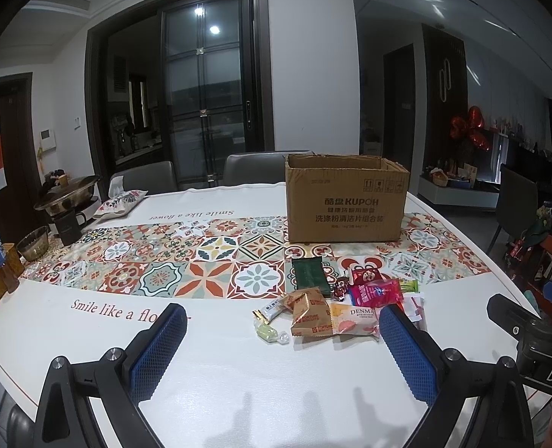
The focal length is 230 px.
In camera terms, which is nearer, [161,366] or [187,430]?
[161,366]

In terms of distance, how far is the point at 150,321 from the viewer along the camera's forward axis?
0.285m

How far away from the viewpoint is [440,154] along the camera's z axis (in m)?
2.144

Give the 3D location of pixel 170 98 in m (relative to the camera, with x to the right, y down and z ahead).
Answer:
(-0.790, -0.948, 1.433)

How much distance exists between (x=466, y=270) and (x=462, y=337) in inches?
7.02

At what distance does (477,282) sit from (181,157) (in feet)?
6.093

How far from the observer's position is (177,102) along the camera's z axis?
4.768 feet

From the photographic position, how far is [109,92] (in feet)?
5.790

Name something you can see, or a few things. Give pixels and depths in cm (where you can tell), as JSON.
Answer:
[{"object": "pot", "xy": [68, 194]}, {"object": "patterned tile runner", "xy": [172, 262], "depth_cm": 42.0}, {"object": "Denmark cookie pack", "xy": [356, 319], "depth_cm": 24.4}]

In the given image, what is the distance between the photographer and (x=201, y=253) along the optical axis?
0.447 meters

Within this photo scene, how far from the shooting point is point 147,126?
3.211m

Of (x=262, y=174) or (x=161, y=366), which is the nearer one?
(x=161, y=366)

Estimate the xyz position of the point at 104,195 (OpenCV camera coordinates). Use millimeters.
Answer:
(-1525, -284, 1653)

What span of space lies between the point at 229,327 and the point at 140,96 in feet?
13.792

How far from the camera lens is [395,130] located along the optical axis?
292.3cm

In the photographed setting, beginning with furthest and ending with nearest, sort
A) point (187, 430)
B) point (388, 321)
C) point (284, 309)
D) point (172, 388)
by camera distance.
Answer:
point (284, 309), point (172, 388), point (187, 430), point (388, 321)

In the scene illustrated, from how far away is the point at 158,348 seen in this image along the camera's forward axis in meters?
0.074

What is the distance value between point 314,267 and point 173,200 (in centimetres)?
61.2
